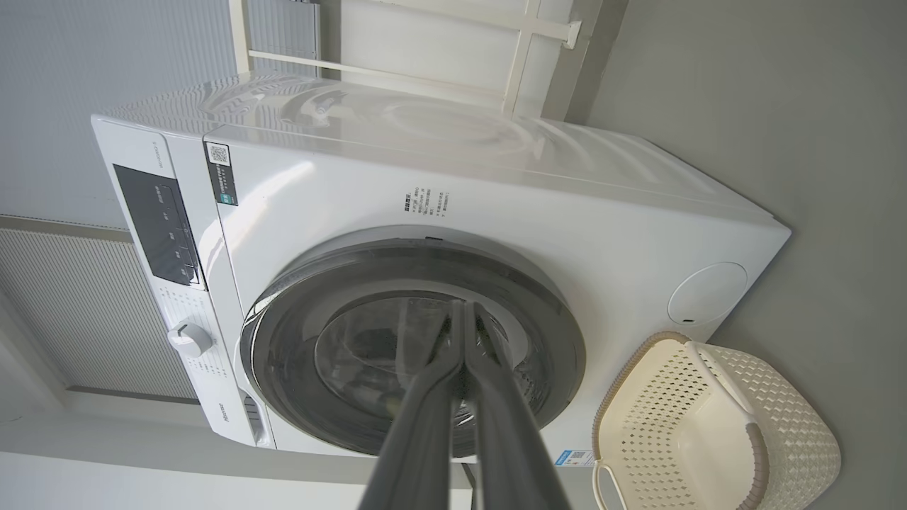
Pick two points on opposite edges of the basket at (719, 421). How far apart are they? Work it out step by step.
Real size ~ 28.1 cm
Opposite edges: (595, 421), (822, 421)
Size in the image = 822 - 595 = 227 px
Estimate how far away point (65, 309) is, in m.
1.23
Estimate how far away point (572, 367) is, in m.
0.44
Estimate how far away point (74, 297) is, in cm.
120.2
